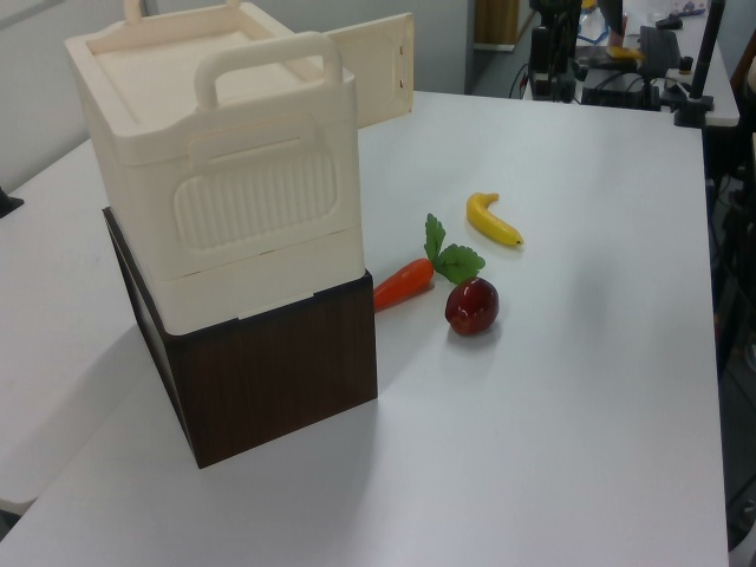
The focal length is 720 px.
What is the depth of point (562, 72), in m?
1.137
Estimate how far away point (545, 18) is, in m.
1.021
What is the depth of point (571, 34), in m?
1.083
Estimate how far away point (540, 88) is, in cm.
106.5
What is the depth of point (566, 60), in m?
1.124
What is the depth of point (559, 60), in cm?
112.9
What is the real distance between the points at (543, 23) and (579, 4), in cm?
5.4
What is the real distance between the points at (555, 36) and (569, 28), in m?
0.044
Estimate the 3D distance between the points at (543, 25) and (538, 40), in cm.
3.3
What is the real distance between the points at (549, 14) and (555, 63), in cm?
12.9
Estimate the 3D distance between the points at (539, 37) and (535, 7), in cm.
5.1
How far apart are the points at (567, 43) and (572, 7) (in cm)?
9.5
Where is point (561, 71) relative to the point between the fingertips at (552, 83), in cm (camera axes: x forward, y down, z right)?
2.7, -2.6, 2.1
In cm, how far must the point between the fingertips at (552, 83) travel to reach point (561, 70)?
4.4
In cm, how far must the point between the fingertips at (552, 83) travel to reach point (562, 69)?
4.4
